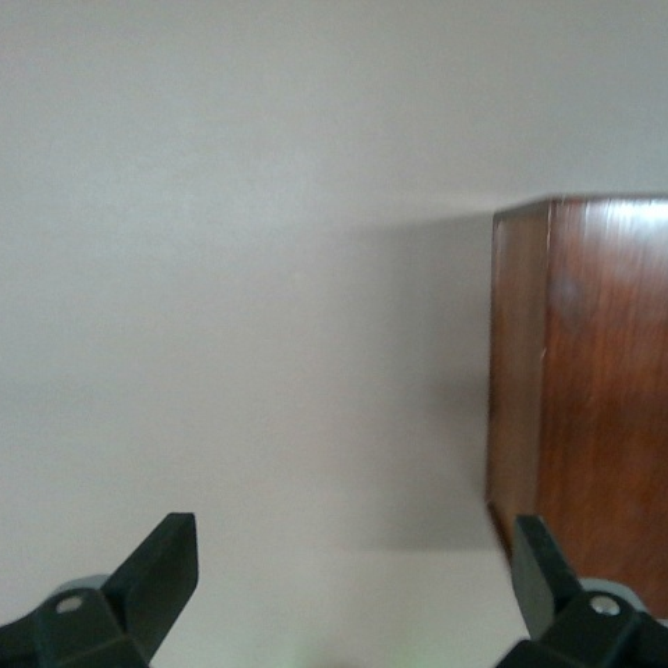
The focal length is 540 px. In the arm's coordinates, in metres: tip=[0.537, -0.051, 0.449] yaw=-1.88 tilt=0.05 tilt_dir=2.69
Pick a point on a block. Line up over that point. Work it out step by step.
Block: at (660, 365)
Going straight down, the gripper lands at: (382, 338)
Error right in the picture ≈ 0.214 m
Error up in the picture ≈ 0.004 m
Picture right, in the arm's axes = (cos(yaw), sin(yaw)) = (cos(-1.88), sin(-1.88)) = (-0.304, -0.953)
Picture up, in the arm's axes = (-sin(yaw), cos(yaw)) = (0.953, -0.304)
Move = error right * picture right + error up * picture up = 0.214 * (-0.304, -0.953) + 0.004 * (0.953, -0.304) = (-0.061, -0.205) m
Target = tip + move = (0.537, -0.051) + (-0.061, -0.205) = (0.476, -0.256) m
Distance to move = sqrt((-0.061)^2 + (-0.205)^2) = 0.214 m
Lined up before the move (within 0.02 m)? 0.214 >= 0.02, so no
